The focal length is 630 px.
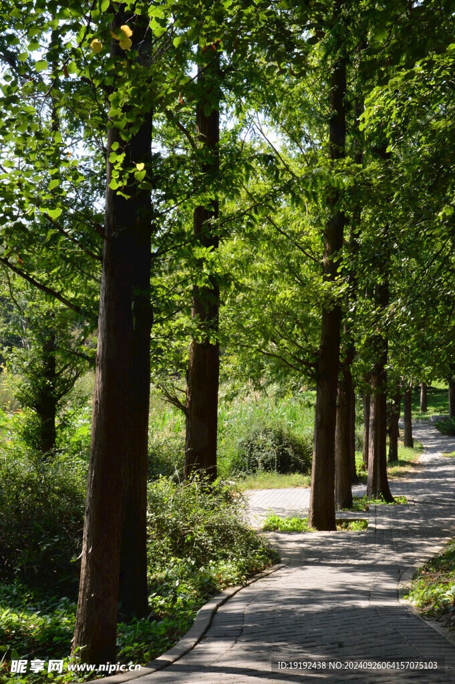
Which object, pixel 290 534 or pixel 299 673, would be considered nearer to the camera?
pixel 299 673

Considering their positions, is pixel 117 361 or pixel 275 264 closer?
pixel 117 361

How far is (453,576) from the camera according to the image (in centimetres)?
728

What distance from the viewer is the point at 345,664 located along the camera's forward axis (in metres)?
4.62

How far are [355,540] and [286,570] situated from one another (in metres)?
2.60

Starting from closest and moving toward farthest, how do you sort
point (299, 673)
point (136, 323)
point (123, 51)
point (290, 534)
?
1. point (299, 673)
2. point (123, 51)
3. point (136, 323)
4. point (290, 534)

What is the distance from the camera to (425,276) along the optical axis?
8.80 metres

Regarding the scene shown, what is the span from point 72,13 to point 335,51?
7.52 m

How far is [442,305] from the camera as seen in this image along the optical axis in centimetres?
863

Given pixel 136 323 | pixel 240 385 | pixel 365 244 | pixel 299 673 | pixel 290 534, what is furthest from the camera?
pixel 240 385

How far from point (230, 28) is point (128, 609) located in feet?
17.6

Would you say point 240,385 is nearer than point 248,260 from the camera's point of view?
No

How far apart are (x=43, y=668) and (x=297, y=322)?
885 cm

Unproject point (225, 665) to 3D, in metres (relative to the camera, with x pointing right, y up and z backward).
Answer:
(-0.01, -2.41, -4.69)

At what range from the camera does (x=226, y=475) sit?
13.3 m

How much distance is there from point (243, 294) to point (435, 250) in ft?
12.9

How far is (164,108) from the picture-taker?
15.7ft

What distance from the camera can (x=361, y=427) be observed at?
3334 cm

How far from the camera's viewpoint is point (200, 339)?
29.2ft

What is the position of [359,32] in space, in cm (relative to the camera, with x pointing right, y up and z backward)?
(195, 460, -938)

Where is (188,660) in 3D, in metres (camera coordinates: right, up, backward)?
(-0.31, -2.49, -4.92)

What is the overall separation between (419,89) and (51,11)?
5.14 m

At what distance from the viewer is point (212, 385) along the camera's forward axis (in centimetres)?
1057
